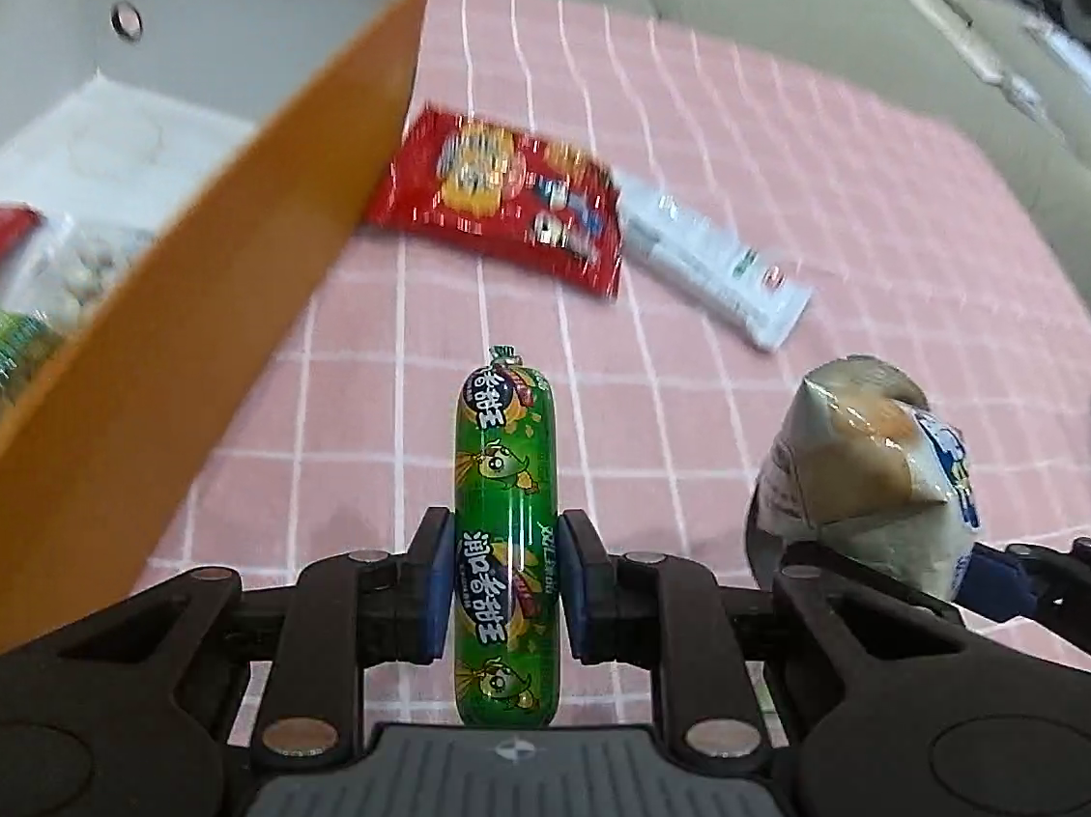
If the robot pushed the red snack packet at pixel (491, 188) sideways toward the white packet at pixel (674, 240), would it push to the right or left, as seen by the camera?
Right
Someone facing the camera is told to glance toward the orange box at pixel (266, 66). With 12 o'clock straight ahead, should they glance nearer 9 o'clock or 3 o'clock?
3 o'clock
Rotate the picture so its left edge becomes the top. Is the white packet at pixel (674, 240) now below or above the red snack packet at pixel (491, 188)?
Below
